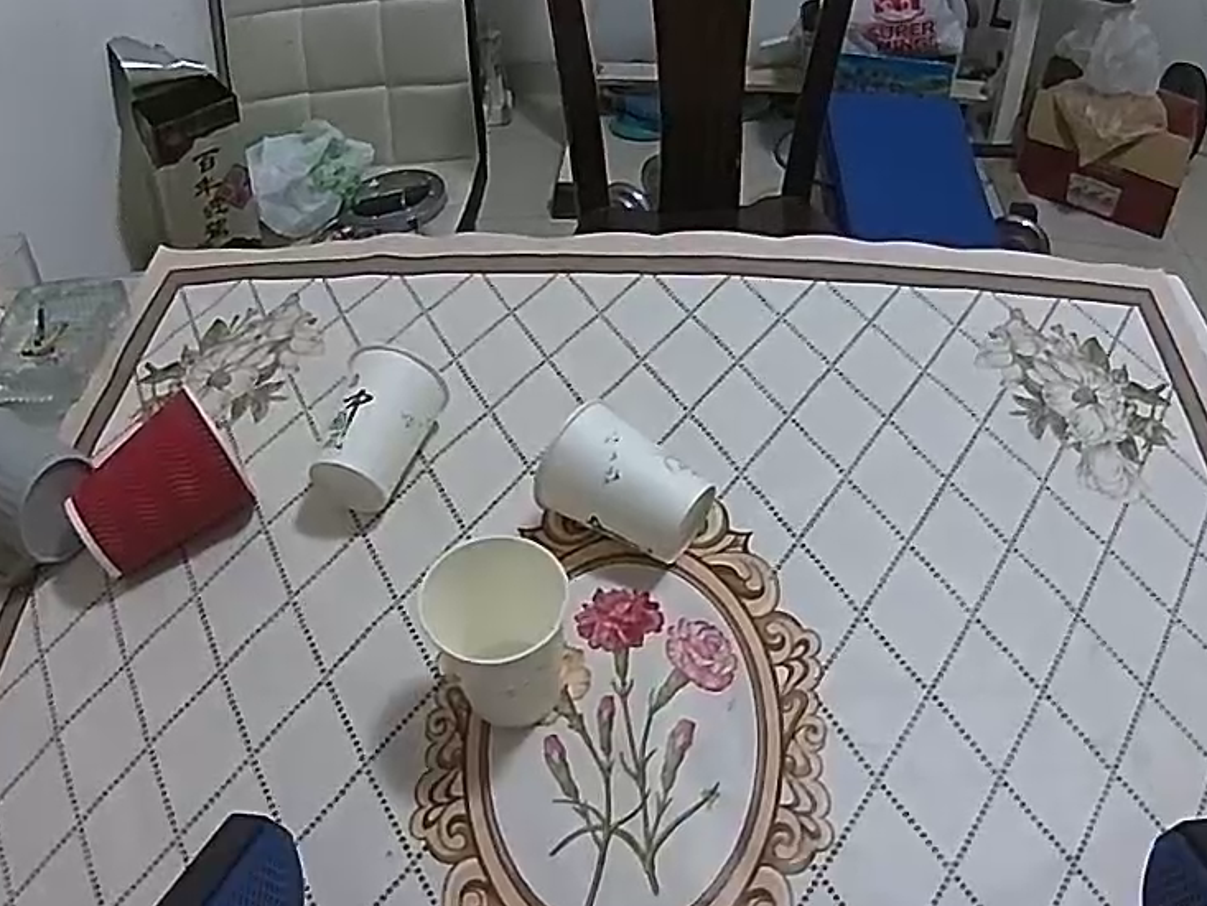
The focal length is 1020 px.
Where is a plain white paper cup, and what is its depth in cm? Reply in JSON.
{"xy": [618, 476], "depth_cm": 56.5}
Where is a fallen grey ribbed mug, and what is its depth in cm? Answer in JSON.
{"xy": [12, 481], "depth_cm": 52.1}
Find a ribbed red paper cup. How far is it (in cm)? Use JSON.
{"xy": [158, 488], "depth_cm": 54.4}
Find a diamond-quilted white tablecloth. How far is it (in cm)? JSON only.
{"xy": [891, 900], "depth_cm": 47.4}
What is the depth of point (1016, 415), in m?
0.69
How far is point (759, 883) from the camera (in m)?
0.48
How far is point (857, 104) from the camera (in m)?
1.90
